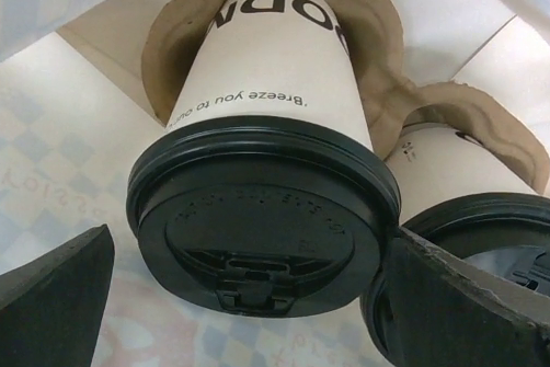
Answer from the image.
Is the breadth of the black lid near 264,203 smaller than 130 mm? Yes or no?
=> Yes
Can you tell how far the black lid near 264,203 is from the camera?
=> 12.8 cm
